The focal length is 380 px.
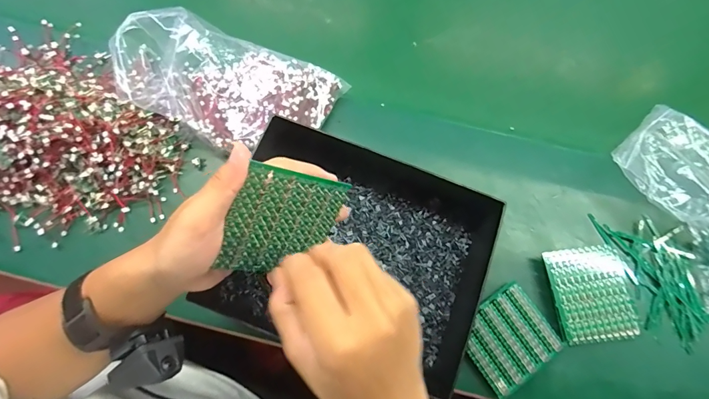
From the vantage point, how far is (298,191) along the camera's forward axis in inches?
10.63

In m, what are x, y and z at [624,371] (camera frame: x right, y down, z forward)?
(0.286, 0.183, 0.400)

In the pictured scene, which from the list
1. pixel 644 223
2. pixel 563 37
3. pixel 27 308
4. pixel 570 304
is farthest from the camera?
pixel 563 37

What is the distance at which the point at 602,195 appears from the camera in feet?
1.478

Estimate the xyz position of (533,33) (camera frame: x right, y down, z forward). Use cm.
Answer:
(29.9, -27.8, 63.3)

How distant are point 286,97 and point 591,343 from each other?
1.370ft

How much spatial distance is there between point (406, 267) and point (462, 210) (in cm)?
8.1

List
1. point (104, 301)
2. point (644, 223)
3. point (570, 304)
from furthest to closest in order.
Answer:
point (644, 223) → point (570, 304) → point (104, 301)

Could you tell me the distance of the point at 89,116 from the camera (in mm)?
388

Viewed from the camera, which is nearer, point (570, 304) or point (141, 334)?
point (141, 334)

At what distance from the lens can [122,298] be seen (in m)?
0.262

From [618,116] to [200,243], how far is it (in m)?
0.686

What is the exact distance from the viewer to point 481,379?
15.13 inches

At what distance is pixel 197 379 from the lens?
20.21 inches

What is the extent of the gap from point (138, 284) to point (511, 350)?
13.64 inches

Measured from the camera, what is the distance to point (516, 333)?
0.391 m

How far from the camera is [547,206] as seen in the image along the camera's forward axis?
44.7 cm

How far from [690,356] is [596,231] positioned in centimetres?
15.5

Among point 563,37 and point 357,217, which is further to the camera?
point 563,37

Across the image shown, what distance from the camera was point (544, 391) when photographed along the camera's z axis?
0.384 m

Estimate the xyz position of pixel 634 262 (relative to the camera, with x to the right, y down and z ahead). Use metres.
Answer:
(0.316, 0.071, 0.426)

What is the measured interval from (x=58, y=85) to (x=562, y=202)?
0.563 metres
